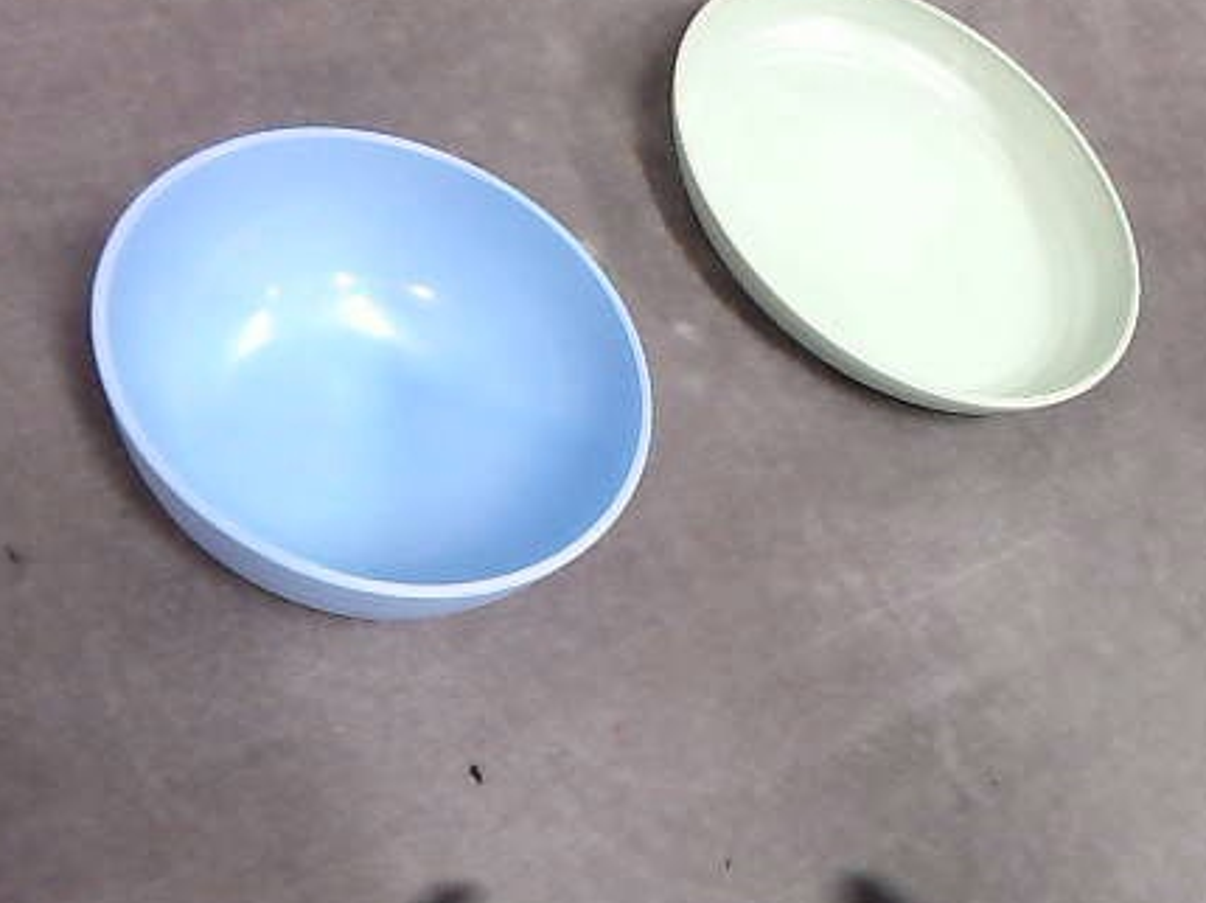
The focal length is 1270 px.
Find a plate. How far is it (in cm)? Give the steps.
Position in the image: (904, 183)
Endpoints: (706, 2), (1093, 389)
Size in pixels = √((1093 - 706)² + (389 - 2)²) = 547 px
True size ≈ 20.0 cm
Depth = focal length · true size / size in pixels = 1270 · 20.0 / 547 = 46.4 cm
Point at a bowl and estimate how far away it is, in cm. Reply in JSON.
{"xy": [374, 365], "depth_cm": 36.1}
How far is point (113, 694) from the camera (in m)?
0.306
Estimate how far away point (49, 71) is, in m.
0.371
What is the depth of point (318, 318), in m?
0.356
